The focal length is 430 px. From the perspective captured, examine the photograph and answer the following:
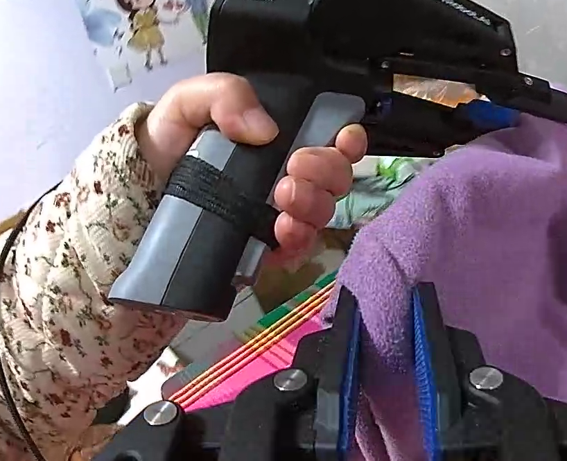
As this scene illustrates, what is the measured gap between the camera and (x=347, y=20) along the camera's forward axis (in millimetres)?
121

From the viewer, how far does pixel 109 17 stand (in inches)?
61.22

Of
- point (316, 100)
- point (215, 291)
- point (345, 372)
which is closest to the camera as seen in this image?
point (345, 372)

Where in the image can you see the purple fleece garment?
(531, 253)

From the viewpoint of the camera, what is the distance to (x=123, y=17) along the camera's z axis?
5.213 ft

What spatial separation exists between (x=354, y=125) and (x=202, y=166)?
53mm

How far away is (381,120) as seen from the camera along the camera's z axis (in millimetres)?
179

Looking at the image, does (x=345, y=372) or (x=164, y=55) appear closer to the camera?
(x=345, y=372)

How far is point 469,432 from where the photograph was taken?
0.064 m

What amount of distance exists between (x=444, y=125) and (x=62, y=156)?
1.719 meters

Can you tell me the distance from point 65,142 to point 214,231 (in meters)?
1.723

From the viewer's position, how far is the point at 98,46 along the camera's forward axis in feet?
5.105

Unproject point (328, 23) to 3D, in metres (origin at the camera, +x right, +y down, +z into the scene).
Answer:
(0.012, -0.064, 0.121)

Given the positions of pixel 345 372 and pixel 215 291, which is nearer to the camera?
pixel 345 372

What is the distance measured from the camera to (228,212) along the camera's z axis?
12.6cm

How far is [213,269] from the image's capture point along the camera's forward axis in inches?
4.78

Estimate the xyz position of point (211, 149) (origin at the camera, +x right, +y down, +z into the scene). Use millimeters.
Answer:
(-24, -25, 135)

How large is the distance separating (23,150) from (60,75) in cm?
32.9
